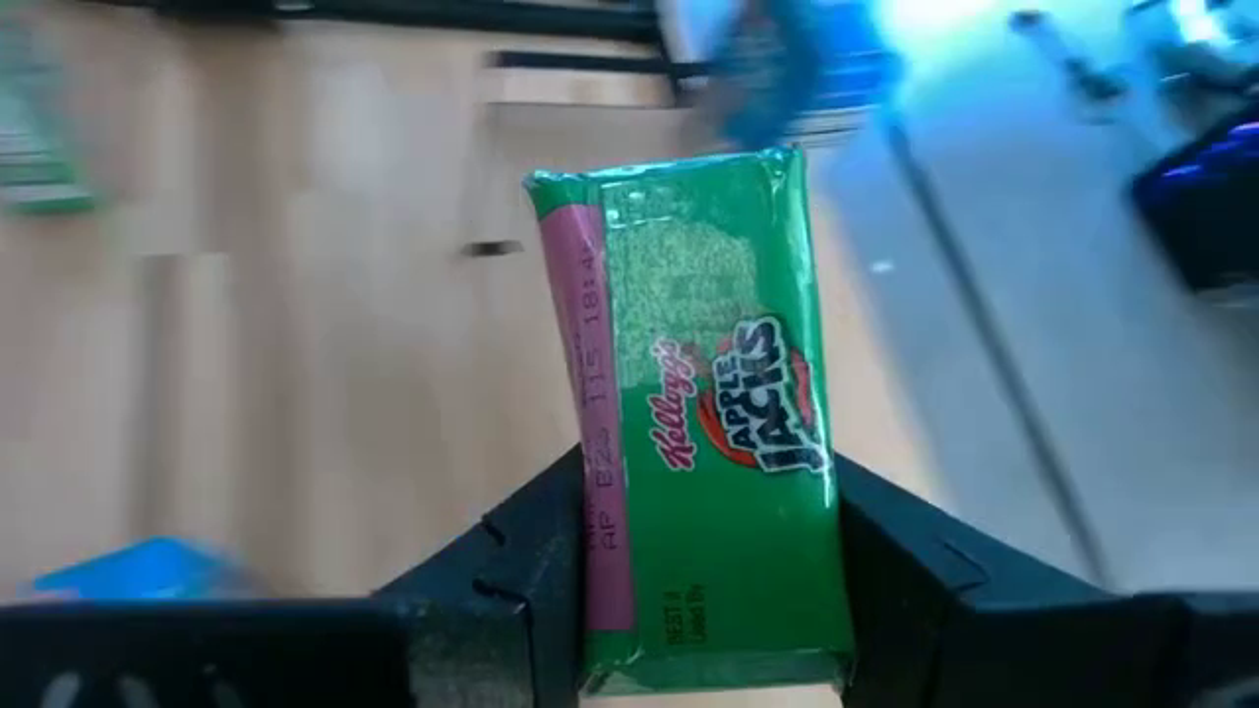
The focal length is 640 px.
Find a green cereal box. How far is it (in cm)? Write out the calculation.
Pixel: (703, 478)
Endpoints: (581, 439), (826, 414)
Apparent size = √((826 − 581)² + (439 − 414)²) = 246 px
Real size ≈ 3.2 cm
Distance from the camera = focal length × real size ÷ apparent size = 640 × 3.2 ÷ 246 = 8.3 cm
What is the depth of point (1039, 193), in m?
2.22
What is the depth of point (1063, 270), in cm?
208.6
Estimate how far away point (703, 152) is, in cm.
34.4
